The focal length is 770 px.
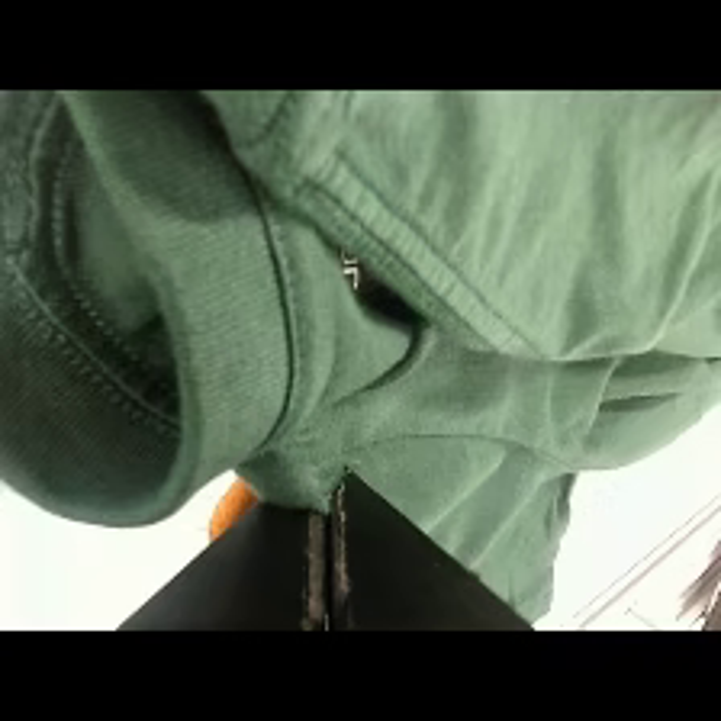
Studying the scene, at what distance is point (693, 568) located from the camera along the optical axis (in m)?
0.563

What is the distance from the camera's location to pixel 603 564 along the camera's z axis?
0.413 meters

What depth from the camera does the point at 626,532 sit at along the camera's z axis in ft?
1.357

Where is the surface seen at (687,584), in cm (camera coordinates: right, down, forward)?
(25.9, 15.6, 57.1)

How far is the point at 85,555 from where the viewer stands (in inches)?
6.43

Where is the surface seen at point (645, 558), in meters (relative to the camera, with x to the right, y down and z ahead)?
(0.185, 0.111, 0.463)

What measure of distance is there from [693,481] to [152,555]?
38.3 centimetres

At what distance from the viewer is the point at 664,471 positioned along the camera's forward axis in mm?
412

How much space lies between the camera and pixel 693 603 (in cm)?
62.0

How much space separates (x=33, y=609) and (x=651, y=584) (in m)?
0.438

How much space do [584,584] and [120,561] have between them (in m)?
0.301

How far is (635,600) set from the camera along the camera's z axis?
1.577ft

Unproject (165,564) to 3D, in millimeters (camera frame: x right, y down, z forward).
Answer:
(-40, 45, 182)

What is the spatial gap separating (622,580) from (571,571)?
0.093m

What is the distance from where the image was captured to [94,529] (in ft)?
0.532

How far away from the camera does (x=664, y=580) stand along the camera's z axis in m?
0.520

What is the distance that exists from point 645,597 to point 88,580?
42.9cm
